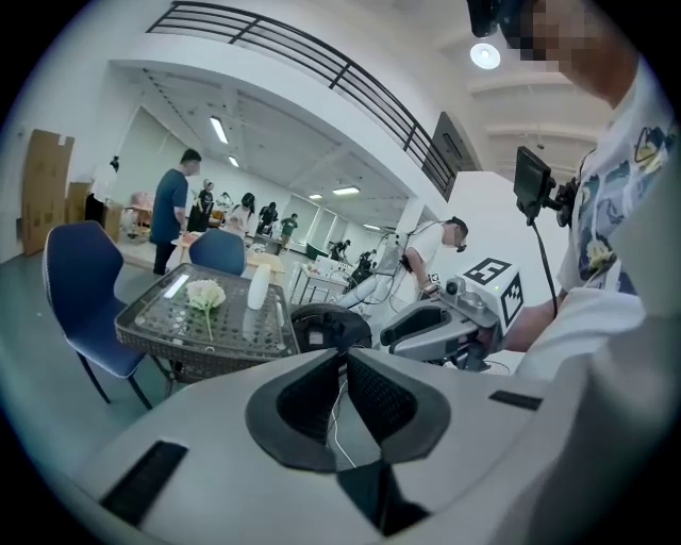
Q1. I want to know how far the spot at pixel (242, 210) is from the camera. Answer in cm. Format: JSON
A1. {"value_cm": 213.0}

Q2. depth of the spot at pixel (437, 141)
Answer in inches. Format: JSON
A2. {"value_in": 152.8}

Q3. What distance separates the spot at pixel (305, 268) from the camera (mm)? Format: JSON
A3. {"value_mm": 2474}

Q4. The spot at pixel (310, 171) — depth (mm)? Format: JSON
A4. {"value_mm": 3897}

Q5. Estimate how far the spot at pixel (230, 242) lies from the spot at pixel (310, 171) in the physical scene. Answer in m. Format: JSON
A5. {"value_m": 3.730}

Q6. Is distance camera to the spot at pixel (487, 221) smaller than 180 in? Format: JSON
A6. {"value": true}

